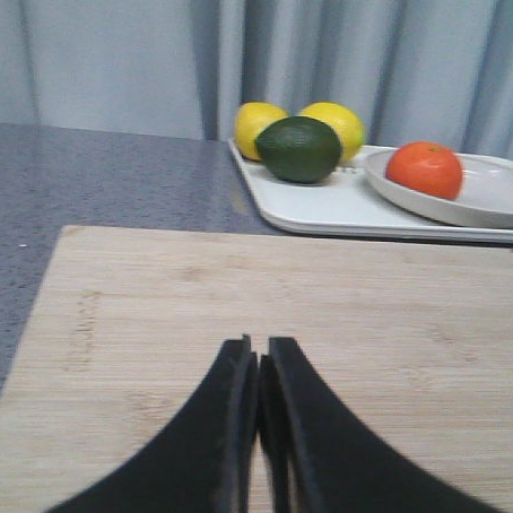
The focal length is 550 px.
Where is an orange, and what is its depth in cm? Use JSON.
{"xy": [424, 166], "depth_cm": 49.9}
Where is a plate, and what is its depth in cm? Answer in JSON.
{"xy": [502, 194], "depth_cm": 60.9}
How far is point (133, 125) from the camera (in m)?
0.658
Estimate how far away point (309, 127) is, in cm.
53.3
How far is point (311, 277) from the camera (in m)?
0.351
